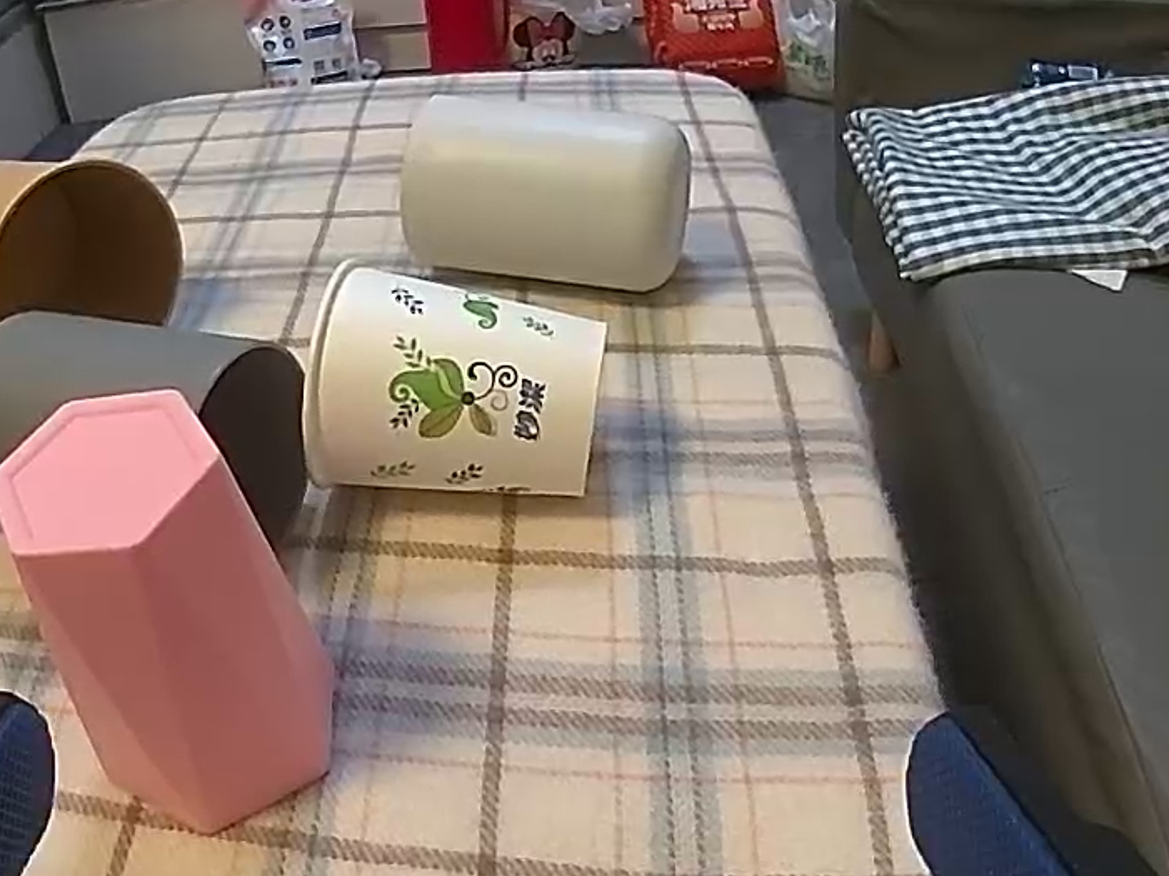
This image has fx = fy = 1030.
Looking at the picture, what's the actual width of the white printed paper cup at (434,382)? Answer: roughly 8.1 centimetres
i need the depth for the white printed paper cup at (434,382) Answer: It's roughly 28.6 centimetres from the lens.
